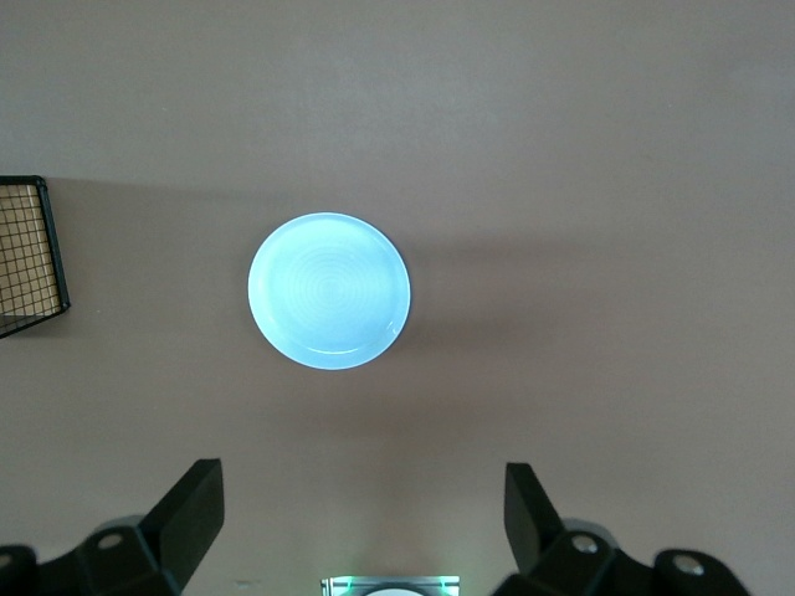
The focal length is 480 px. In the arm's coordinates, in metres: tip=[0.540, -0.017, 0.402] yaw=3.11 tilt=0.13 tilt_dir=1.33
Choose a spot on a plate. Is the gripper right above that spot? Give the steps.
Plate: pixel (329, 288)
Spot straight below the gripper: (396, 268)
Gap right in the image ≈ -0.079 m
Gap up in the image ≈ -0.025 m
Image right, in the arm's axes = (cos(yaw), sin(yaw)) = (cos(3.11), sin(3.11)) = (-1.000, 0.032)
Image up, in the arm's axes = (-sin(yaw), cos(yaw)) = (-0.032, -1.000)
Move = gap right * image right + gap up * image up = -0.079 * (-1.000, 0.032) + (-0.025) * (-0.032, -1.000) = (0.080, 0.022) m
New position = tip + move = (0.540, -0.017) + (0.080, 0.022) = (0.620, 0.005) m
Distance to move = sqrt(0.080^2 + 0.022^2) = 0.083 m
Lined up (within 0.02 m)? 0.083 >= 0.02, so no
